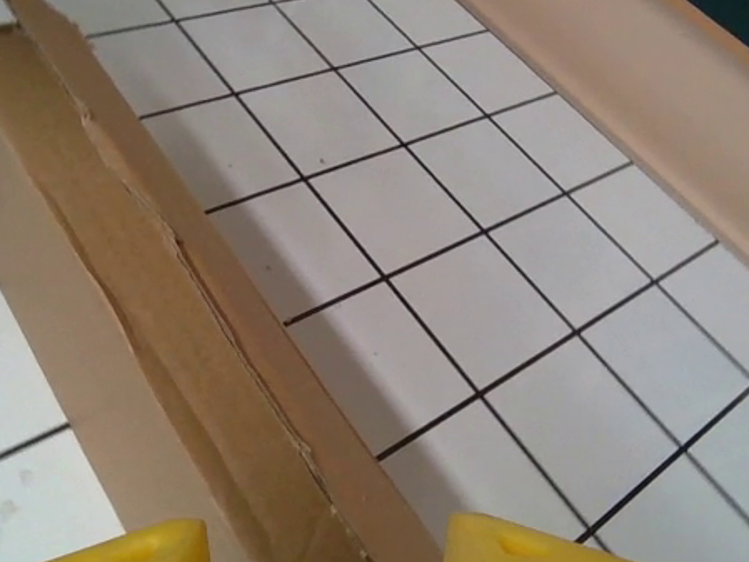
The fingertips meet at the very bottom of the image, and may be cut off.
**how far left or right do the fingers have to go to be in line with the cardboard at pixel x=201, y=416**
left 3 centimetres

**Along the gripper's pointing direction, would the cardboard at pixel x=201, y=416 lie beyond a 3 centimetres advance? (Y/N)**
Y

